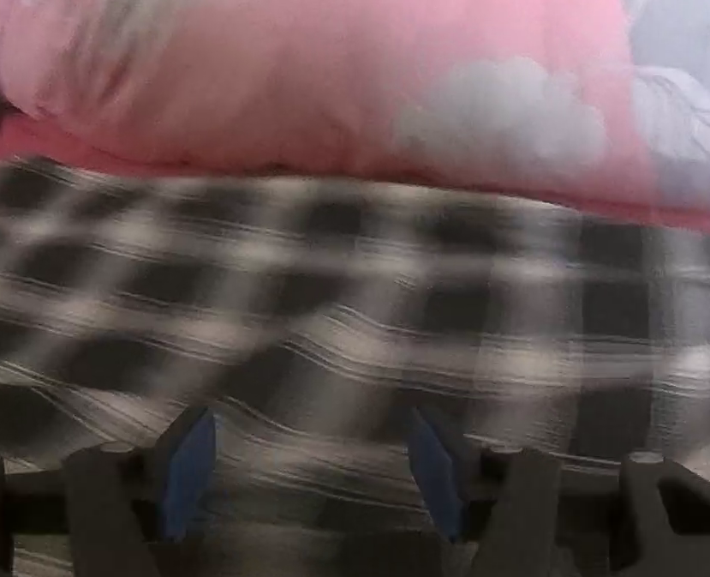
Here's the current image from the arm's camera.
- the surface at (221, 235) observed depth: 30 centimetres.
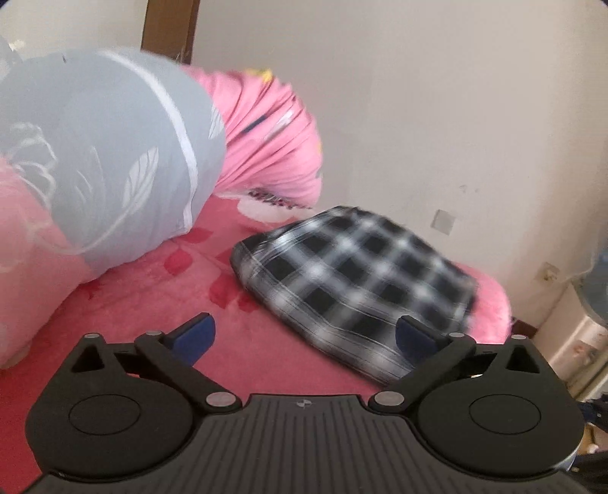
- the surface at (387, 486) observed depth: 3 centimetres.
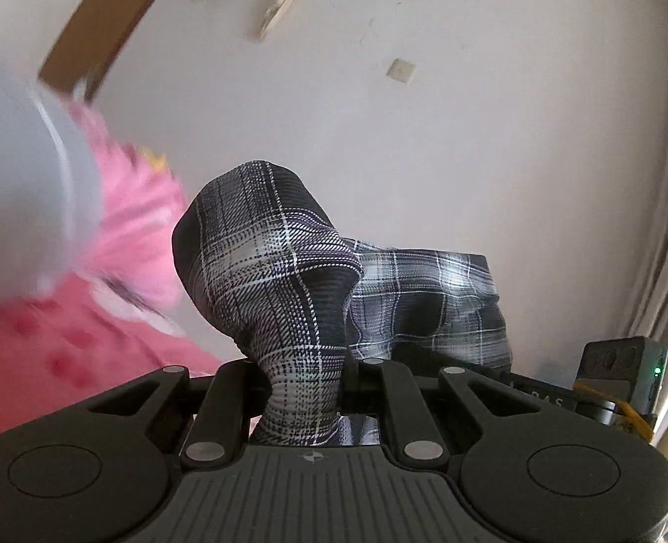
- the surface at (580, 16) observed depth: 107 centimetres.
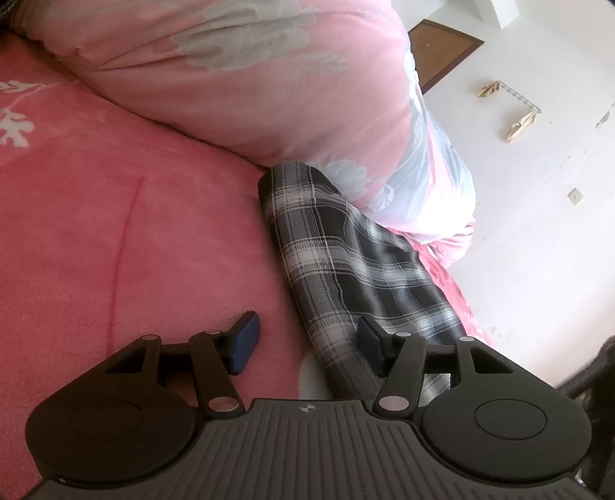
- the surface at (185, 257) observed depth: 14 centimetres.
